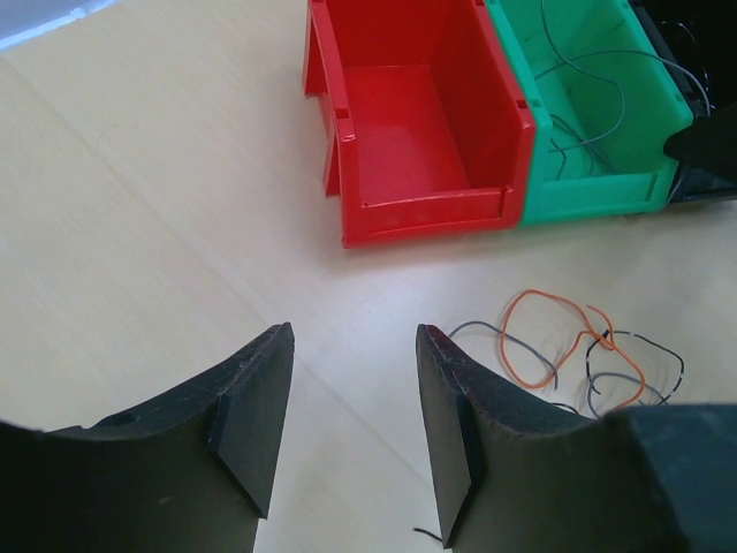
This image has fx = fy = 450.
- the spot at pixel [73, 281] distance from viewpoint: 26.3 centimeters
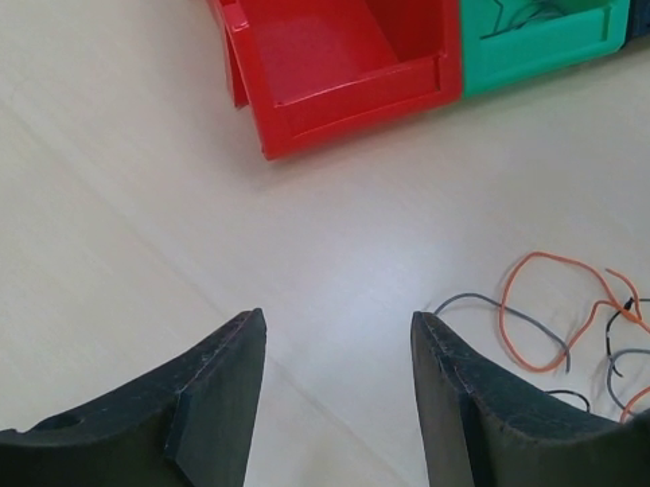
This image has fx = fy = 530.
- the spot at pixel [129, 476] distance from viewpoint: 6.3 centimeters
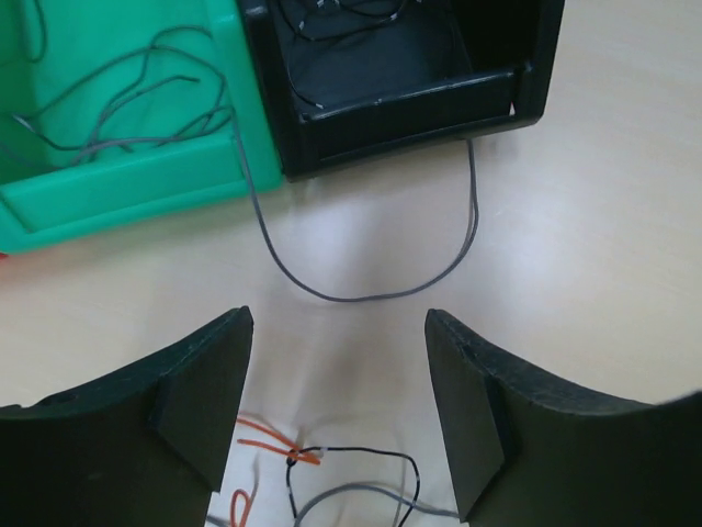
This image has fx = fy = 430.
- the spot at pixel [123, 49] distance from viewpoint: 21.7 centimeters
